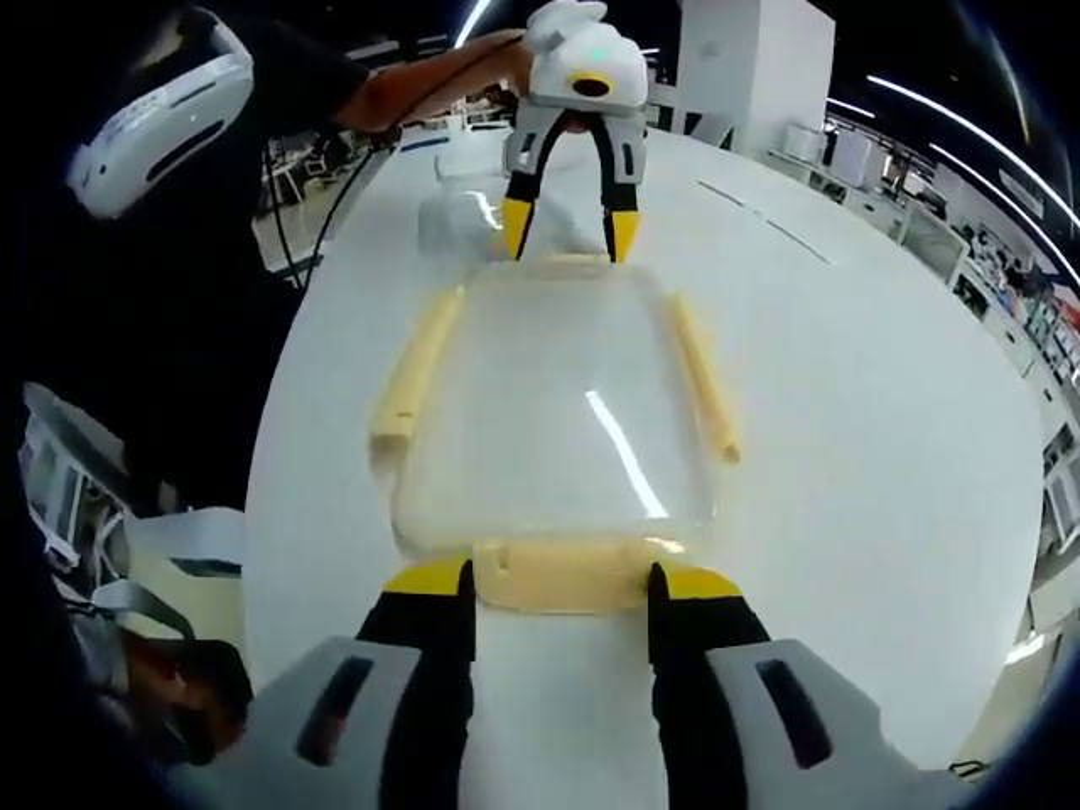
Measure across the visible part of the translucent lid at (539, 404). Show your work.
Physical span ≈ 13.9 cm
Edge pixels: (423, 408), (694, 401)
Apparent span = √((694 − 423)² + (408 − 401)²) = 271 px
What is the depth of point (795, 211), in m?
0.470
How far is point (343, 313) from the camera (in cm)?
23.3
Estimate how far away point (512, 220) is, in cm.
22.7
